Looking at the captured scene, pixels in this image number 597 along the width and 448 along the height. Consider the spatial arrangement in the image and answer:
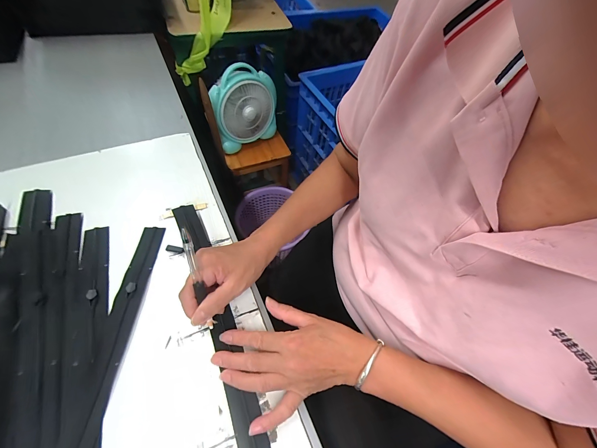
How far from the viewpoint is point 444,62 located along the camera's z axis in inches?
7.61

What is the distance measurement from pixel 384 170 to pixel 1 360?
432mm

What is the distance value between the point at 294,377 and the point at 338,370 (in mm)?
49

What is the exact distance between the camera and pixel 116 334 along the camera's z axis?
1.021 ft

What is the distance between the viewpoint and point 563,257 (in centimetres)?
15.4

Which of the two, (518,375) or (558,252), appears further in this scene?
(518,375)

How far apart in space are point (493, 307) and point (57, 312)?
450 mm

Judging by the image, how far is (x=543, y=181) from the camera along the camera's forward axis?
169 mm

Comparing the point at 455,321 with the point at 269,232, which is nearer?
the point at 455,321

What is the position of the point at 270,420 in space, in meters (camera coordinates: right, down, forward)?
(-0.029, 0.200, 0.275)

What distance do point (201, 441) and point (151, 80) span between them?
2.382 ft

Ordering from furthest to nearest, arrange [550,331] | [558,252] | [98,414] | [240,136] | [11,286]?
[240,136], [11,286], [98,414], [550,331], [558,252]

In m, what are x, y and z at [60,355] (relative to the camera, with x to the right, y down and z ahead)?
(-0.261, 0.144, 0.296)

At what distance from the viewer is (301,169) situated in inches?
47.44

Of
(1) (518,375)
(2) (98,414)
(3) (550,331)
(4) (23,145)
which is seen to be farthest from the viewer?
(4) (23,145)

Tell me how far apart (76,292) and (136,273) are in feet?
0.223

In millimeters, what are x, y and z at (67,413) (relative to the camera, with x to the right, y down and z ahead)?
(-231, 189, 270)

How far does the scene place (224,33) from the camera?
70.9cm

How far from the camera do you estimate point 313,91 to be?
0.896m

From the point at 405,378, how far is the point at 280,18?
0.910 metres

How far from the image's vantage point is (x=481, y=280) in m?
0.222

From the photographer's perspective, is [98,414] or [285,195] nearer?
[98,414]

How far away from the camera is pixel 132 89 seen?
65.6cm
